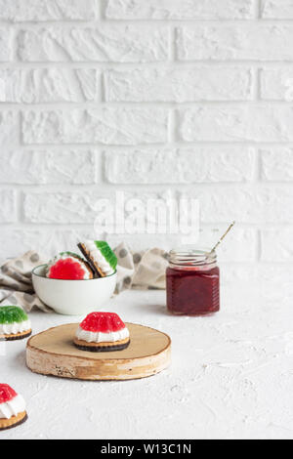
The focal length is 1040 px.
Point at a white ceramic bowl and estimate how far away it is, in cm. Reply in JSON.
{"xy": [73, 292], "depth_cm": 128.0}
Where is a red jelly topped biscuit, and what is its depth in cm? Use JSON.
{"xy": [68, 268], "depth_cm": 128.2}
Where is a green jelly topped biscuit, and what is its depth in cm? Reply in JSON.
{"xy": [106, 253], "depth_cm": 131.4}
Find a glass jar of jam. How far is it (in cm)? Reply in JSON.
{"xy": [192, 282], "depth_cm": 129.8}
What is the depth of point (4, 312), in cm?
120.8
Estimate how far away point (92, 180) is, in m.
1.457
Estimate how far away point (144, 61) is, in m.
1.431
